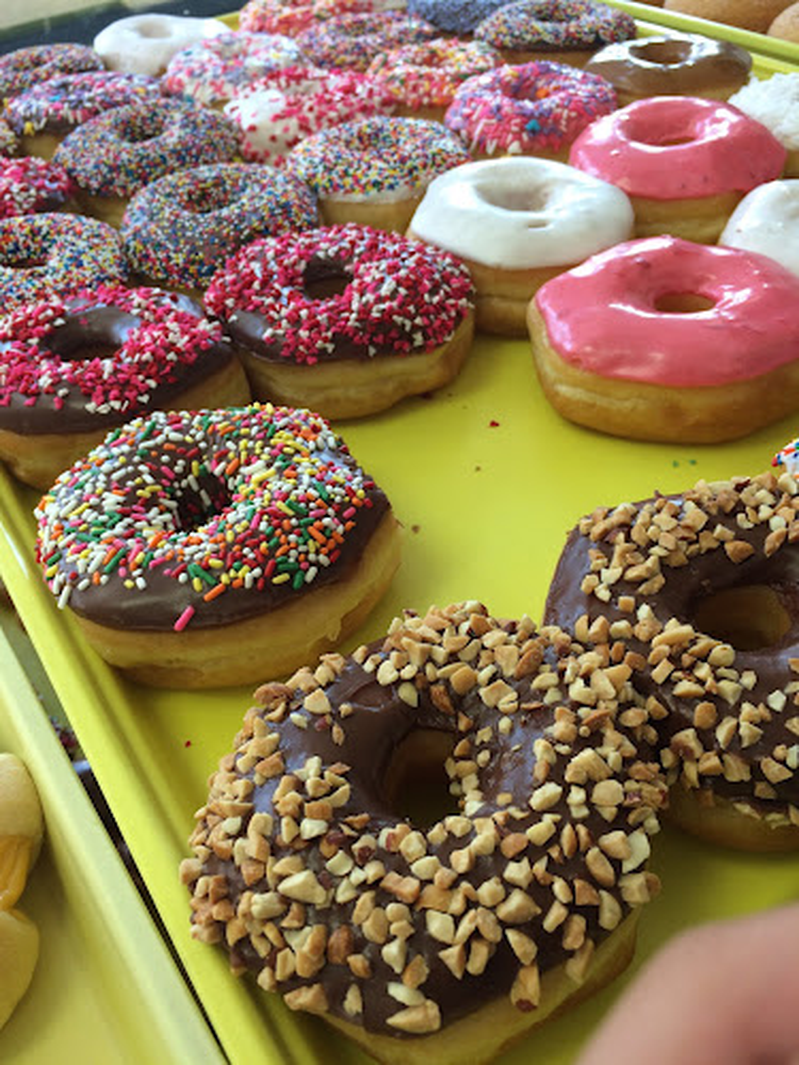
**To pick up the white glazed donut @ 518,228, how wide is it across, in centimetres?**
about 8.7 cm

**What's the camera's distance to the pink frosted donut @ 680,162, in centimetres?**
about 62.9 cm

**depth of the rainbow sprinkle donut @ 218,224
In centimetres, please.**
about 62.9 cm

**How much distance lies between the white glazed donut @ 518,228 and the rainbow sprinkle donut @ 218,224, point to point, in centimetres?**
about 12.6 cm

